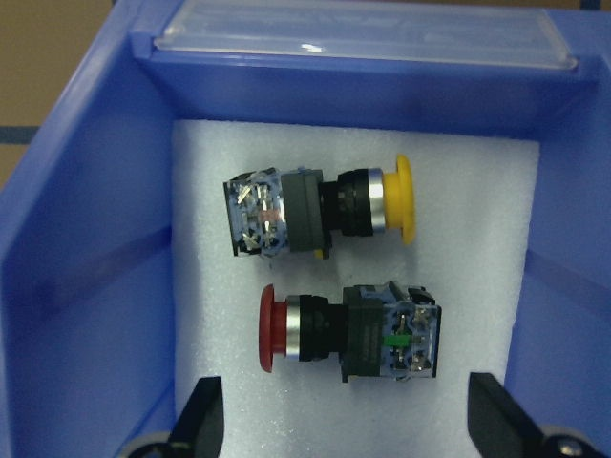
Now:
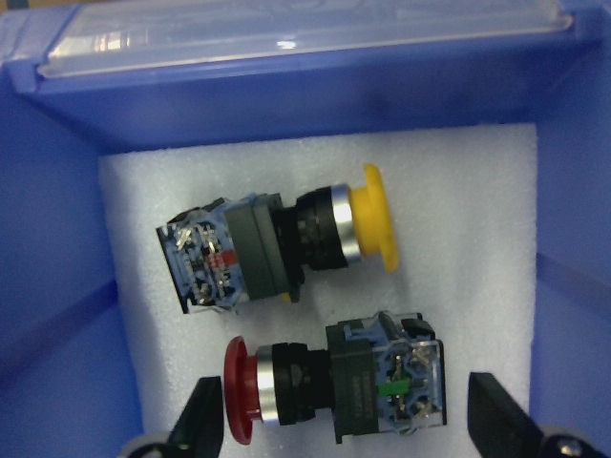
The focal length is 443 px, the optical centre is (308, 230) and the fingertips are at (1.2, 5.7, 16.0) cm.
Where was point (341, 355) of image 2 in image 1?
[357, 307]
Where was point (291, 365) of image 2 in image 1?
[315, 312]
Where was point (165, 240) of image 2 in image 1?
[229, 193]
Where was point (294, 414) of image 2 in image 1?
[312, 352]
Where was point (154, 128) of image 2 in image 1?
[229, 102]
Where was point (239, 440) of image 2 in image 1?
[264, 368]
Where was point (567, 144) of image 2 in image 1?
[562, 162]
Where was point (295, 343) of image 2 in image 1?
[318, 297]
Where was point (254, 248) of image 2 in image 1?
[300, 209]
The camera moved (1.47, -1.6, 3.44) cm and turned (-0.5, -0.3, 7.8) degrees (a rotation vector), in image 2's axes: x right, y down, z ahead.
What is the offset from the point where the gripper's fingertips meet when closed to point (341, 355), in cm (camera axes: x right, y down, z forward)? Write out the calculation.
Same point in image 1: (357, 307)
Lens distortion: small
Corrected for the turn = (357, 307) rotated by (0.5, 0.3, -7.8) degrees = (369, 296)
Disparity in y = 296 - 355 = -59 px
Pixels from centre = 296 - 230 = 66 px
Depth = (focal length × move down - pixels from centre × move ahead) / disparity = (443 × (-1.6) - 66 × 3.44) / (-59) = (-708.8 - 227.04) / (-59) = -935.84 / (-59) = 15.9 cm
Right of the camera = (x - centre x) × depth / focal length = (341 - 308) × 15.9 / 443 = 1.2 cm
Down from the camera = (y - centre y) × depth / focal length = (355 - 230) × 15.9 / 443 = 4.5 cm
Offset = (right, down, depth) - fingertips = (1.2, 4.5, 15.9) - (1.2, 5.7, 16.0) = (0.0, -1.2, -0.1) cm
Between the fingers? maybe
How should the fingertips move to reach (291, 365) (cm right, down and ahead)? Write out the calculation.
Same point in image 1: (315, 312)
Lens distortion: small
Corrected for the turn = (315, 312) rotated by (0.5, 0.3, -7.8) degrees = (328, 306)
Disparity in y = 306 - 365 = -59 px
Pixels from centre = 306 - 230 = 76 px
Depth = (focal length × move down - pixels from centre × move ahead) / disparity = (443 × (-1.6) - 76 × 3.44) / (-59) = (-708.8 - 261.44) / (-59) = -970.24 / (-59) = 16.4 cm
Right of the camera = (x - centre x) × depth / focal length = (291 - 308) × 16.4 / 443 = -0.6 cm
Down from the camera = (y - centre y) × depth / focal length = (365 - 230) × 16.4 / 443 = 5.0 cm
Offset = (right, down, depth) - fingertips = (-0.6, 5.0, 16.4) - (1.2, 5.7, 16.0) = (-1.8, -0.7, 0.4) cm
Between the fingers? yes
